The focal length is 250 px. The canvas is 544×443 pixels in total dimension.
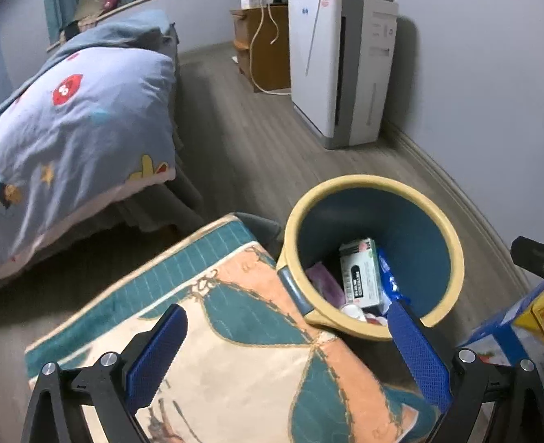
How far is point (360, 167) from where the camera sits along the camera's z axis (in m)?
0.809

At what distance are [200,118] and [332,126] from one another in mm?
661

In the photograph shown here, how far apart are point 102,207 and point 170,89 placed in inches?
9.92

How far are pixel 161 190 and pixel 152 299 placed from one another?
264 mm

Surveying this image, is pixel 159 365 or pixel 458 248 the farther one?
pixel 458 248

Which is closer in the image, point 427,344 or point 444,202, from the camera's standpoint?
point 427,344

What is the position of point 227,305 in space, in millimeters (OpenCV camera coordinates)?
(-58, 107, 306)

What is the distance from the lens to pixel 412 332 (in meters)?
0.078

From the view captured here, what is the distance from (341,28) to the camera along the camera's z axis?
538 millimetres

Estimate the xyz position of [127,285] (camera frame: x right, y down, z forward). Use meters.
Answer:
(-0.223, 0.094, 0.331)

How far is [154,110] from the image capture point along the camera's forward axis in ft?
1.142

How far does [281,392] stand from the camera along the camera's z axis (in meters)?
0.233

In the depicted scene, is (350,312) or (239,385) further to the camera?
(350,312)

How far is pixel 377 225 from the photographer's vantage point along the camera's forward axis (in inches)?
17.33

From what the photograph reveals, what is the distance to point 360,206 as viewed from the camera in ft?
1.364

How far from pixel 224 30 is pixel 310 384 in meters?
3.075

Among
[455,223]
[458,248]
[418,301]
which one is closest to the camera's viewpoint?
[458,248]

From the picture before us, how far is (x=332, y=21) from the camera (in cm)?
52.3

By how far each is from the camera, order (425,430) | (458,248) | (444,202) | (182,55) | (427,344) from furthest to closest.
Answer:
(182,55) → (444,202) → (458,248) → (425,430) → (427,344)

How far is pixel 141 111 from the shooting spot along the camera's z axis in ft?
1.094

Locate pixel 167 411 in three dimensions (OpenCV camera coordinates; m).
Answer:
(-0.134, 0.227, 0.221)

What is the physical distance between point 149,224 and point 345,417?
51.9 centimetres

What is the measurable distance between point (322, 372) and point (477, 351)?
14.47 inches
